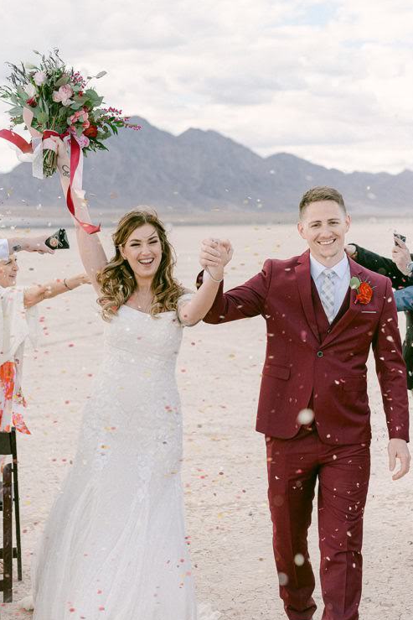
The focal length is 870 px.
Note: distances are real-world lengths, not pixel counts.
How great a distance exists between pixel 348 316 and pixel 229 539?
2.72 m

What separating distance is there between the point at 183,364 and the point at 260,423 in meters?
10.3

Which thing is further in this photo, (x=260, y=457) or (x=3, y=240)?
(x=260, y=457)

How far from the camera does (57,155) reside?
4.90 m

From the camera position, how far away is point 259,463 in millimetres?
8459

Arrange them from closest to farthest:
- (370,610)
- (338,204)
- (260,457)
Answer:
1. (338,204)
2. (370,610)
3. (260,457)

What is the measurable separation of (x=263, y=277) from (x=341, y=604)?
1.70 metres

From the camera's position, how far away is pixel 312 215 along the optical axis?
449 cm

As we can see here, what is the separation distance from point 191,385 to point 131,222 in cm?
821

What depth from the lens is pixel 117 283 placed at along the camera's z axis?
4712 millimetres

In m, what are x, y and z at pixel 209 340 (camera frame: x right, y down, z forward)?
(0.07, 0.61, 17.69)

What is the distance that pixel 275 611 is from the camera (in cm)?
532

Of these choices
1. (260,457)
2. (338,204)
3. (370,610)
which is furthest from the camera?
(260,457)

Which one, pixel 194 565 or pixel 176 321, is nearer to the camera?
pixel 176 321

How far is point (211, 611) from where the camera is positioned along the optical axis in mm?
5274

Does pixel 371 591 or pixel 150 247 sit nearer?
pixel 150 247

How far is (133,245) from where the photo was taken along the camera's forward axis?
4722 mm

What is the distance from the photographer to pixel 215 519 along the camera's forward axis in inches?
273

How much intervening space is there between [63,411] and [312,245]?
7.10 m

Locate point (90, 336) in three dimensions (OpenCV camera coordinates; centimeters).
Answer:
(-242, 56, 1830)

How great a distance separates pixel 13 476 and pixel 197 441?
134 inches

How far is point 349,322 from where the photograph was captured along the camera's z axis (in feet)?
14.6

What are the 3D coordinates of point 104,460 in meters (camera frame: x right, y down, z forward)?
(-0.53, 0.77, 4.51)
